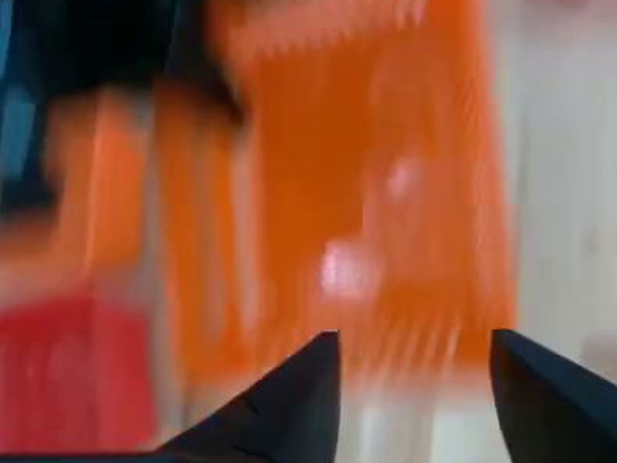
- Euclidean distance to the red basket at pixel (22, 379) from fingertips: 35.9 centimeters
